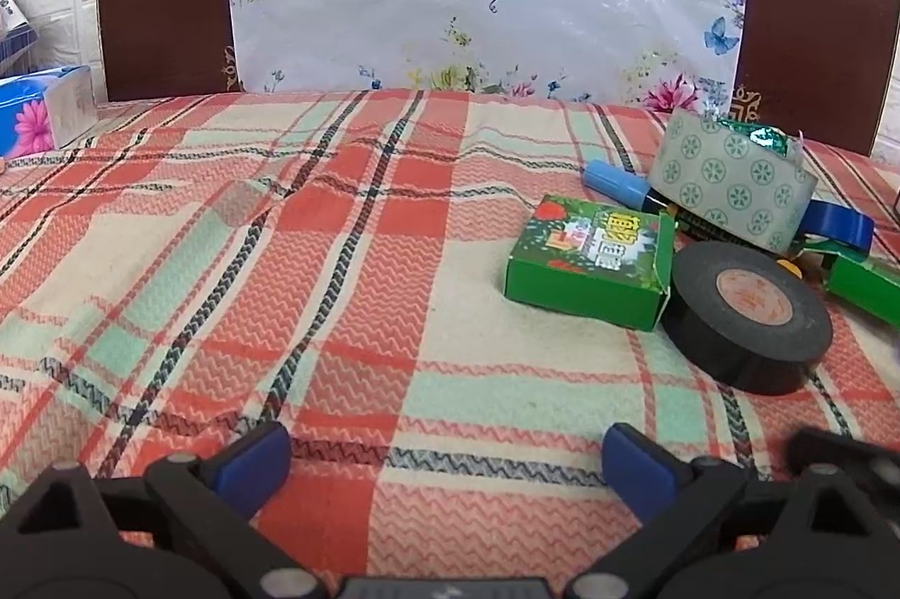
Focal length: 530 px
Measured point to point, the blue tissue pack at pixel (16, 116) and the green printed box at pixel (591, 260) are 42.9 centimeters apart.
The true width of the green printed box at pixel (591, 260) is 6.2 centimeters.
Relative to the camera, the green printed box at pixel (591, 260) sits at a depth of 19.7 centimeters.
